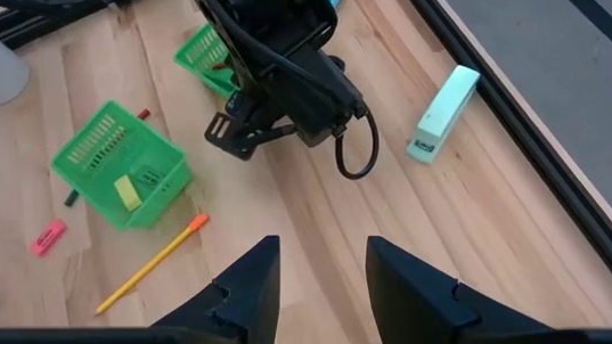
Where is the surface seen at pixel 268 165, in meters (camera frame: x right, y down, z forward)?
(-0.048, -0.007, 0.471)

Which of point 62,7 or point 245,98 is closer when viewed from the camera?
point 245,98

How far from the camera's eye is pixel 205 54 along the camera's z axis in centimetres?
52.0

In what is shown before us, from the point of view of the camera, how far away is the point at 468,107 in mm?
465

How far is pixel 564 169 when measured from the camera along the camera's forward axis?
0.40 m

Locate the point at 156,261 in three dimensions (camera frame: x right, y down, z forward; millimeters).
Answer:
(-182, 109, 437)

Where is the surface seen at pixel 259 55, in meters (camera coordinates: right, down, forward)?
(-0.033, -0.083, 0.264)

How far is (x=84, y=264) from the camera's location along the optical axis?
451 mm

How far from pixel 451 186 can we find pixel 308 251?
0.18 meters

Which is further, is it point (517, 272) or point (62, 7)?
point (62, 7)

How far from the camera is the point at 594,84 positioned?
4.478 ft

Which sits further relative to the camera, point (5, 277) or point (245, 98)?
point (5, 277)

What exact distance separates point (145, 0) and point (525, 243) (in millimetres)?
664

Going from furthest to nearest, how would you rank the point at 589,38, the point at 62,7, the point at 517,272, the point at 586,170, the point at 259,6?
the point at 589,38 → the point at 586,170 → the point at 62,7 → the point at 517,272 → the point at 259,6

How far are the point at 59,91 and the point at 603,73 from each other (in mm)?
1683

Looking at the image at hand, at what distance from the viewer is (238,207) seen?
1.490 ft

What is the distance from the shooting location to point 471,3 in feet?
5.18

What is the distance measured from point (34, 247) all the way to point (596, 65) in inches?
69.31

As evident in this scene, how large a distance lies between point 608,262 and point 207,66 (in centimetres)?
52.8

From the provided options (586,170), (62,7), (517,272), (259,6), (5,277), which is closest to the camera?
(259,6)

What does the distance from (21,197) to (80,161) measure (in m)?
0.12

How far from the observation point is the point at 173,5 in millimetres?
609

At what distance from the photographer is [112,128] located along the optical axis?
492mm
